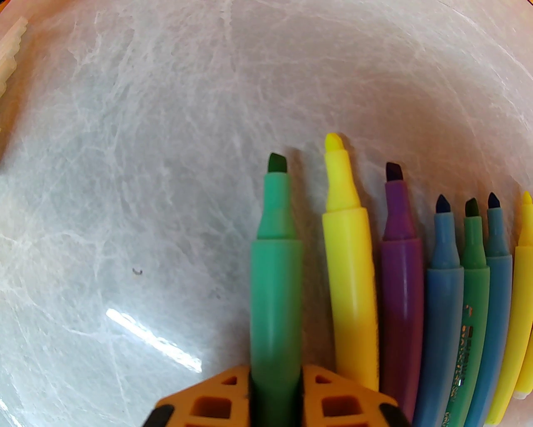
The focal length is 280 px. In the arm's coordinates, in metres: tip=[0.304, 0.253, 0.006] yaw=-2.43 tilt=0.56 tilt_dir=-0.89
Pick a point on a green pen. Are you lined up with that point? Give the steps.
Green pen: at (472, 260)
Going straight down, the gripper lands at: (275, 368)
Offset right in the picture ≈ 0.072 m
Offset up in the picture ≈ 0.036 m
Picture right, in the arm's axes = (cos(yaw), sin(yaw)) = (cos(-2.43), sin(-2.43)) = (-0.757, -0.653)
Picture up, in the arm's axes = (-sin(yaw), cos(yaw)) = (0.653, -0.757)
Move = offset right × picture right + offset up × picture up = 0.072 × (-0.757, -0.653) + 0.036 × (0.653, -0.757) = (-0.031, -0.074) m
Goal = tip + move = (0.304, 0.253) + (-0.031, -0.074) = (0.273, 0.179) m
Length of the move = √((-0.031)² + (-0.074)²) = 0.080 m
Lined up (within 0.02 m)? 0.080 ≥ 0.02, so no
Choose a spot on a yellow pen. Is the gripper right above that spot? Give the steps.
Yellow pen: at (344, 220)
Going straight down, the gripper lands at: (275, 368)
Offset right in the picture ≈ 0.021 m
Offset up in the picture ≈ 0.050 m
Picture right, in the arm's axes = (cos(yaw), sin(yaw)) = (cos(-2.43), sin(-2.43)) = (-0.757, -0.653)
Picture up, in the arm's axes = (-sin(yaw), cos(yaw)) = (0.653, -0.757)
Move = offset right × picture right + offset up × picture up = 0.021 × (-0.757, -0.653) + 0.050 × (0.653, -0.757) = (0.017, -0.052) m
Goal = tip + move = (0.304, 0.253) + (0.017, -0.052) = (0.321, 0.201) m
Length of the move = √(0.017² + (-0.052)²) = 0.055 m
Lined up (within 0.02 m)? 0.055 ≥ 0.02, so no
